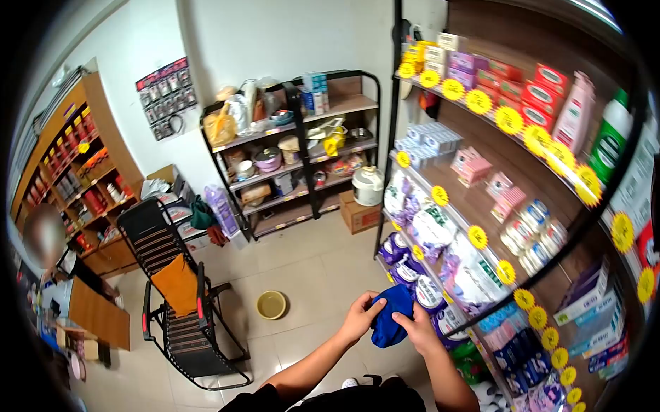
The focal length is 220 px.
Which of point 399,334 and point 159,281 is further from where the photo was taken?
point 159,281

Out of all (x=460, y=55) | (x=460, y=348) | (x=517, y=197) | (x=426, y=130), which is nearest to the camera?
(x=460, y=55)

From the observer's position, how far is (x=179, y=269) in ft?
3.913

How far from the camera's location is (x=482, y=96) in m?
0.447

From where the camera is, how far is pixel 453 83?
52.9cm

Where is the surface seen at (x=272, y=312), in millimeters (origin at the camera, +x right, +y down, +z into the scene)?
(-471, 865, 1569)

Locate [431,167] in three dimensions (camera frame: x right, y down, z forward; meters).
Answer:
(0.472, -0.179, 0.926)

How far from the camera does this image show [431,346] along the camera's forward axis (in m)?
0.353

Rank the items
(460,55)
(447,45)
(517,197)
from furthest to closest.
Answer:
1. (517,197)
2. (447,45)
3. (460,55)

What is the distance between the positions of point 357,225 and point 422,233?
988 mm

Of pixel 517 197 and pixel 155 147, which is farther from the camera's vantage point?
pixel 155 147

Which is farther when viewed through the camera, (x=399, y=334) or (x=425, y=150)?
(x=425, y=150)

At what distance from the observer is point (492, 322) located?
2.306 feet

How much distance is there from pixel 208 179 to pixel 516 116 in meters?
1.944

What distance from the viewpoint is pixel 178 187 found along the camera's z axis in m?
1.637

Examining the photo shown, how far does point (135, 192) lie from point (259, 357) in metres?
1.976

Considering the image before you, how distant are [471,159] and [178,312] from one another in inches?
81.98

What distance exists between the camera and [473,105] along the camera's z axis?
1.581ft

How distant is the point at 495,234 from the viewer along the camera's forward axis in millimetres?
650

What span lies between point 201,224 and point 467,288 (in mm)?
2039

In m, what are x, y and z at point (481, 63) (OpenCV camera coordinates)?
(0.476, -0.454, 0.445)

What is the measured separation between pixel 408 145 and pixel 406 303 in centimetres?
77.4

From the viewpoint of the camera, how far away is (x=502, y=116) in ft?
1.323
